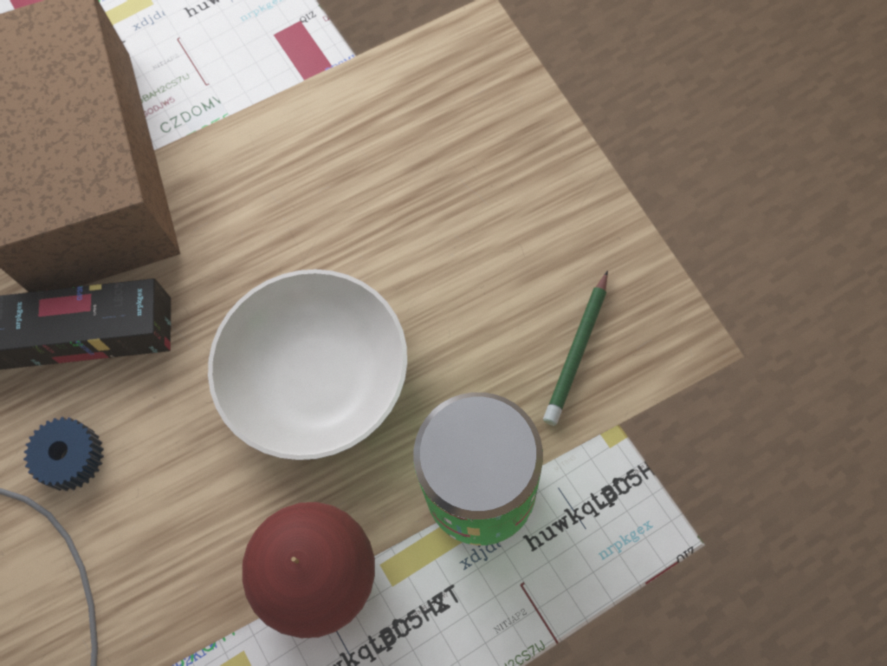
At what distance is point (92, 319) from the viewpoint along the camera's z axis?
0.654m

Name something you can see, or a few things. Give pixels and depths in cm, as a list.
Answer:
- gear (52, 451): 64.5 cm
- pen (576, 352): 65.5 cm

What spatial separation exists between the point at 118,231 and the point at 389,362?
0.210m

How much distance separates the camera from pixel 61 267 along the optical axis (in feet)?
2.206

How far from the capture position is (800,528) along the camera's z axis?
1308mm

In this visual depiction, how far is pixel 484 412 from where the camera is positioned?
1.771 ft

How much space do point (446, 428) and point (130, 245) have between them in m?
0.291

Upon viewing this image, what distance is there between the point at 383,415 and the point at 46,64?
35.5cm

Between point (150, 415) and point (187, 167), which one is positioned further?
point (187, 167)

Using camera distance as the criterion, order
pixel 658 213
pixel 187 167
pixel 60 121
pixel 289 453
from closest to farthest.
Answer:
1. pixel 289 453
2. pixel 60 121
3. pixel 187 167
4. pixel 658 213

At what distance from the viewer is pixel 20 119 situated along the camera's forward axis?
662mm

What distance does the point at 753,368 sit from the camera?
4.570 ft

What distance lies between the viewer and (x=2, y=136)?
0.658 m

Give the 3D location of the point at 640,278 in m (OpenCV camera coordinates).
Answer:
(0.143, -0.039, 0.683)

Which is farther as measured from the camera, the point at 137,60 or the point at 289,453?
the point at 137,60

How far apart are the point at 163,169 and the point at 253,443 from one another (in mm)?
251

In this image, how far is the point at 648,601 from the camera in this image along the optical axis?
128.4cm

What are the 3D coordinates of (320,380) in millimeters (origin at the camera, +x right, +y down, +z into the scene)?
(-87, 33, 664)
